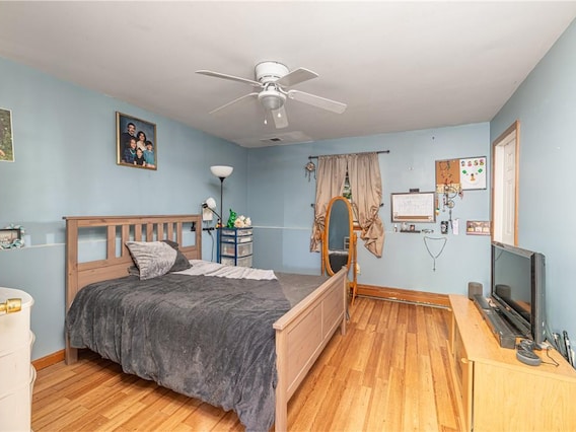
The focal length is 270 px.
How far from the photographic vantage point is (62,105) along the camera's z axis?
96.2 inches

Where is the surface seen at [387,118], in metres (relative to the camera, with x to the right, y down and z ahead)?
(1.22, -1.19, 3.23)

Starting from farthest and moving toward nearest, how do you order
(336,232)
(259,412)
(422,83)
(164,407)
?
(336,232) > (422,83) > (164,407) > (259,412)

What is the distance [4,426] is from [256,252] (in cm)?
396

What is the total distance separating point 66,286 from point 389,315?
336 cm

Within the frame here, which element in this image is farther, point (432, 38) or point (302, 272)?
point (302, 272)

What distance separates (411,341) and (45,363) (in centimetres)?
327

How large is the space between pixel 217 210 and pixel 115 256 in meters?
1.73

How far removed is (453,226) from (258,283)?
2.74 meters

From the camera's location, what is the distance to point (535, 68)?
77.7 inches

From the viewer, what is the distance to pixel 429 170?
366cm

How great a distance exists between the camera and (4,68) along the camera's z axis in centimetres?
213

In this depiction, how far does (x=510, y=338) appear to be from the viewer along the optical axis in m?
1.49

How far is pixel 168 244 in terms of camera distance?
3056 mm

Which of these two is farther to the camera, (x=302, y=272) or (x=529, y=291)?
(x=302, y=272)

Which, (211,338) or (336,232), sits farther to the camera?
(336,232)

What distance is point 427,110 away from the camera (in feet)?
9.63

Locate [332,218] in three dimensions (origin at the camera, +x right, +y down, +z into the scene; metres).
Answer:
(0.66, 0.04, 3.98)

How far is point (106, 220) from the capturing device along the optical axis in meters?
2.61

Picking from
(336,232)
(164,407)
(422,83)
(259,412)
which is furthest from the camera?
(336,232)

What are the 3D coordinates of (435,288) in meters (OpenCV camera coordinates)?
(2.05, 1.00, 3.64)

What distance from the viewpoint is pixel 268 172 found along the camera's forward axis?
190 inches

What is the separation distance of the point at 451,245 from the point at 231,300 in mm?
3061
